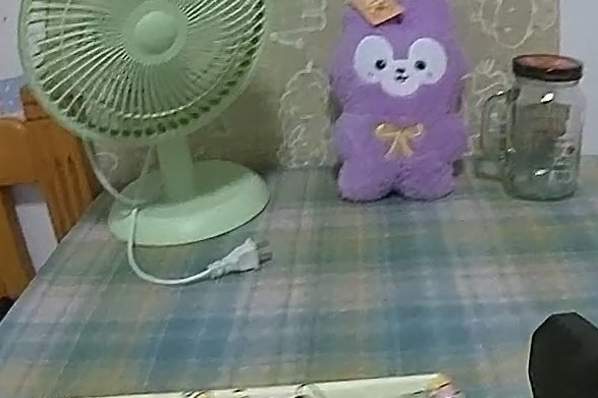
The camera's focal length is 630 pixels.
Prompt: Suppose something hits the purple plush on the side opposite the green desk fan. Does the purple plush move right or left in the image?
a: right
b: left
Response: b

Prompt: Turn the image upside down: which of the green desk fan or the purple plush would now appear lower?
a: the purple plush
b: the green desk fan
Response: b

Prompt: Which of the two gets the larger horizontal pixel coordinate, the green desk fan or the purple plush?
a: the green desk fan
b: the purple plush
Response: b

Prompt: In OpenGL-style texture coordinates with v = 0 at the bottom of the image, which has the smaller v, the green desk fan or the purple plush?
a: the purple plush
b: the green desk fan
Response: a

